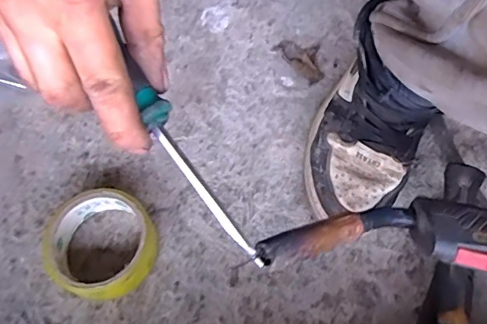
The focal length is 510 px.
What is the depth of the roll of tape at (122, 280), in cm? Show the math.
Opposite edges: (41, 244), (158, 244)
Real size ~ 11.0 cm
Size in pixels = 158 - 41 = 117 px
Depth = focal length * real size / size in pixels = 510 * 11.0 / 117 = 47.9 cm
